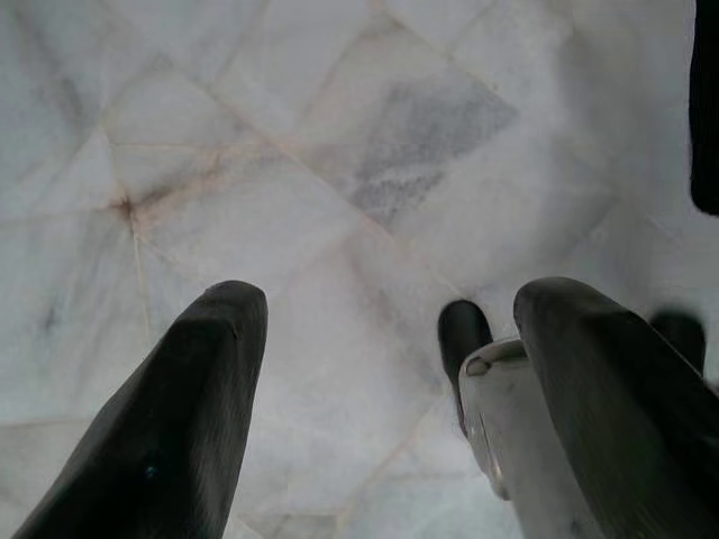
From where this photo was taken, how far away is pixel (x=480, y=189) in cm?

62.4 cm

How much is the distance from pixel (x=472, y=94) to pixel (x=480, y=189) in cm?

13.2 cm

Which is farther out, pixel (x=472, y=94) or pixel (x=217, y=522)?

pixel (x=472, y=94)

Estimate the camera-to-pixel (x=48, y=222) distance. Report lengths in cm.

69.0 cm

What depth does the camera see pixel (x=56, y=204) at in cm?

68.9 cm

